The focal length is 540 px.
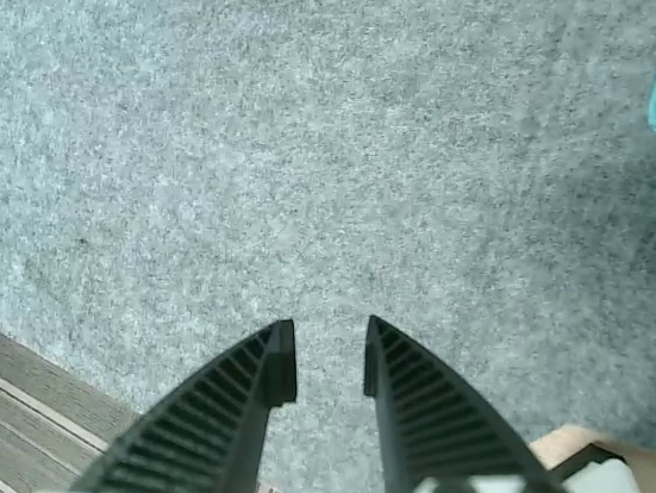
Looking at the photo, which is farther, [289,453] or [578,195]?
[289,453]

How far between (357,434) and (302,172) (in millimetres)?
128

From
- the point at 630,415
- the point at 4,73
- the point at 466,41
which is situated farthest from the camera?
the point at 4,73

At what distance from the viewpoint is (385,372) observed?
0.11 meters

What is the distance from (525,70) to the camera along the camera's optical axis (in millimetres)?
226

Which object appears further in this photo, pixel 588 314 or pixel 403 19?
pixel 403 19

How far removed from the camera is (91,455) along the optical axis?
1.18m

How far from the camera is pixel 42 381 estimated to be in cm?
123.6

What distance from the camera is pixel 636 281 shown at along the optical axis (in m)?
0.21

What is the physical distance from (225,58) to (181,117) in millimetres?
39

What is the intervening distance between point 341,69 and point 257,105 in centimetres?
4.7

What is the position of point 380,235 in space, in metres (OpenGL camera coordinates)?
(0.024, 0.005, -0.249)

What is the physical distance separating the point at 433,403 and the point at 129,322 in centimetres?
24.3

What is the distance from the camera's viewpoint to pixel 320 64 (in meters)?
0.26

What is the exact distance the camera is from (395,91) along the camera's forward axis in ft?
0.81

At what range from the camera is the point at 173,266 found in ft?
0.96

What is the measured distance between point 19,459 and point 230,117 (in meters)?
1.32

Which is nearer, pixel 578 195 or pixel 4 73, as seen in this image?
pixel 578 195

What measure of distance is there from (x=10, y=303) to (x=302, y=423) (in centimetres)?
20.6

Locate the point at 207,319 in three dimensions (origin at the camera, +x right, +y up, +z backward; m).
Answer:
(-0.064, -0.039, -0.284)

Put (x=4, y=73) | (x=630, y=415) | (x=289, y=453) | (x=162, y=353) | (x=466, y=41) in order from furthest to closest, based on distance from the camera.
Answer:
(x=4, y=73), (x=162, y=353), (x=289, y=453), (x=466, y=41), (x=630, y=415)

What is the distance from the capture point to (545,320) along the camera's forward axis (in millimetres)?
221

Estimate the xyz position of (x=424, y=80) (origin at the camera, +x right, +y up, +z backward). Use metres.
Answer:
(0.043, 0.075, -0.241)
